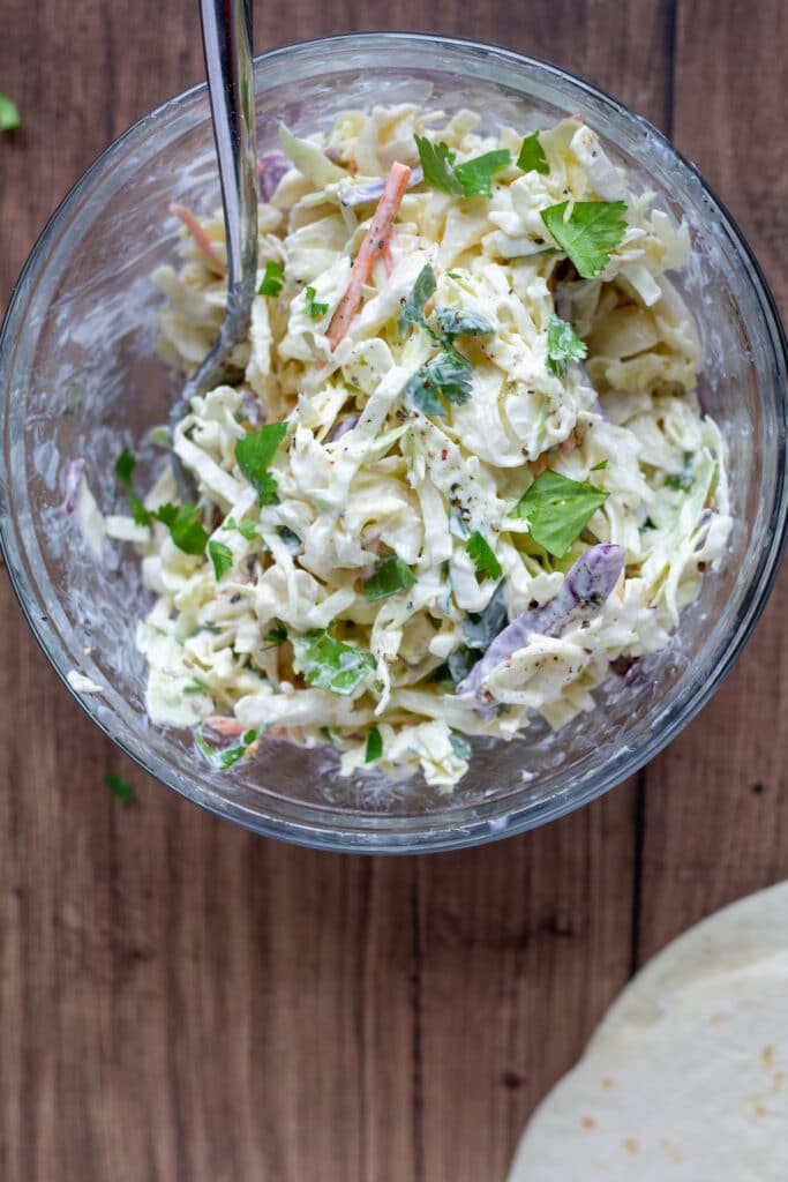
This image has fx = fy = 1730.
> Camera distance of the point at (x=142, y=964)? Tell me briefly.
The depth is 51.8 cm.
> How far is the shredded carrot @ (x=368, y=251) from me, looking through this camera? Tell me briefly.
Its depth is about 41.3 cm.
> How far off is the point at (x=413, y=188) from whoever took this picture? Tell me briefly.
The depth is 42.8 cm.
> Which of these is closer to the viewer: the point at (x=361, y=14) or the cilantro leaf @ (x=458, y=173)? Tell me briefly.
That would be the cilantro leaf @ (x=458, y=173).
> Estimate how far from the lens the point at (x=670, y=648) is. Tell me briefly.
44.1 cm.
